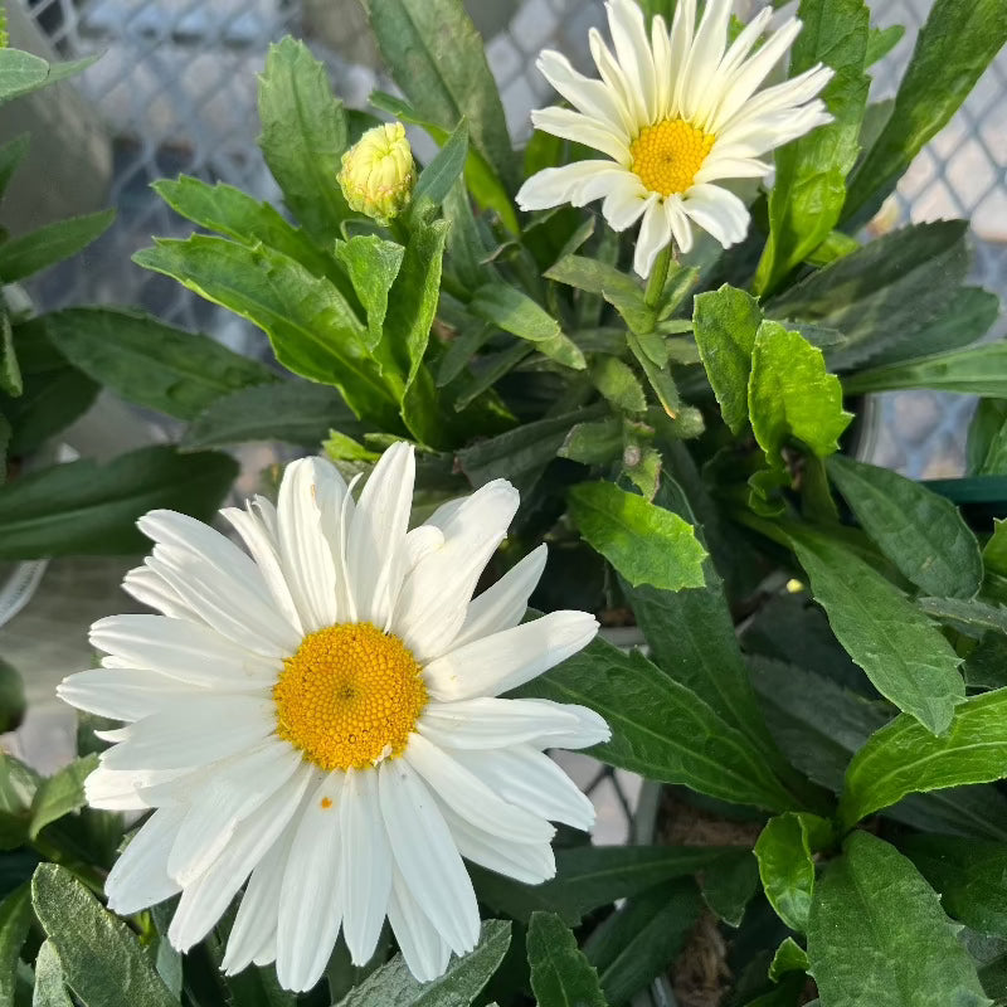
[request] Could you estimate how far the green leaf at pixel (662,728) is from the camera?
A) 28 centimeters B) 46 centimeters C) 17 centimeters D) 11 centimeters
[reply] A
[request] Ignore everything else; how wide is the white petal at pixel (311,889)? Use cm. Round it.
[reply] 1 centimeter
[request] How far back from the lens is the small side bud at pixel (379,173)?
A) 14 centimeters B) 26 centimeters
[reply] B
